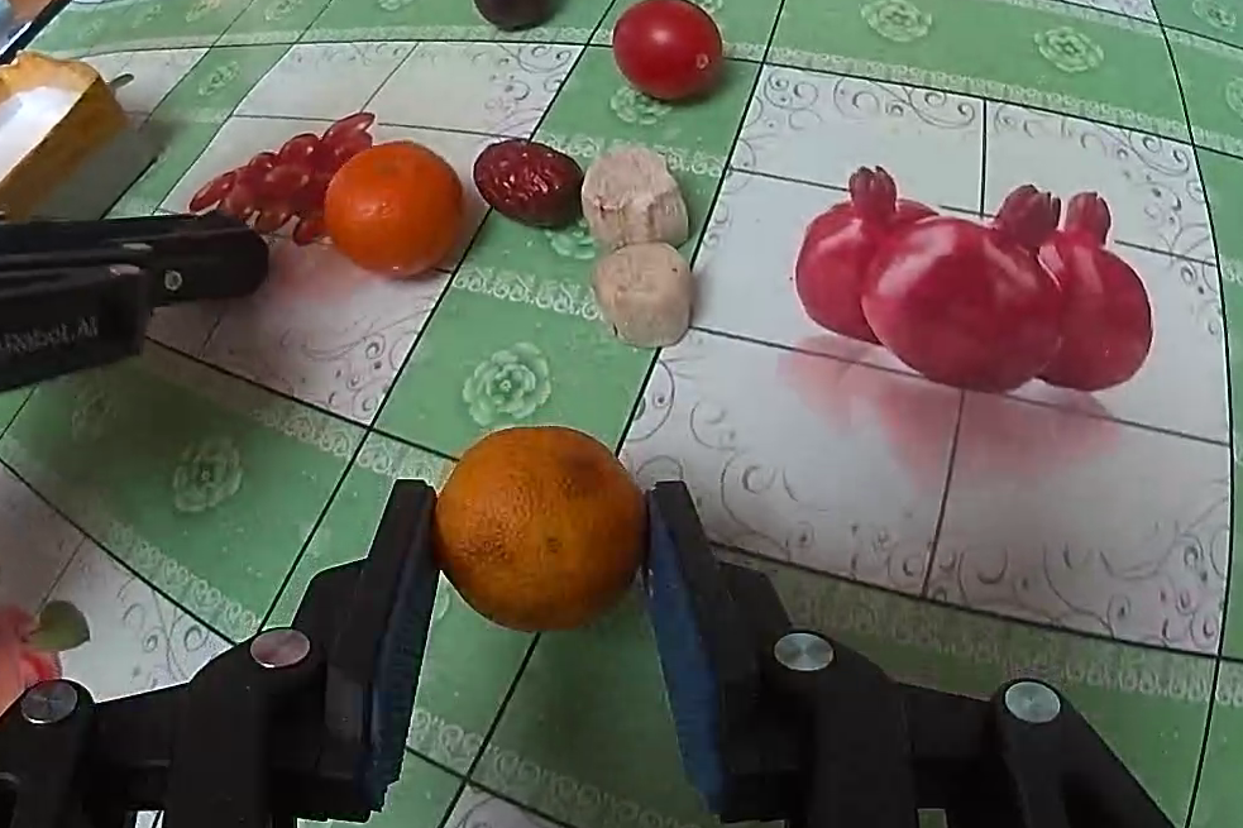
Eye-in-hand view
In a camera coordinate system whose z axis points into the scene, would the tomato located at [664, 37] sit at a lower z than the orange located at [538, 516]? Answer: no
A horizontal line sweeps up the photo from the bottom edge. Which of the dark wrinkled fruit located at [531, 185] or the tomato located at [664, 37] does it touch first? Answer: the dark wrinkled fruit
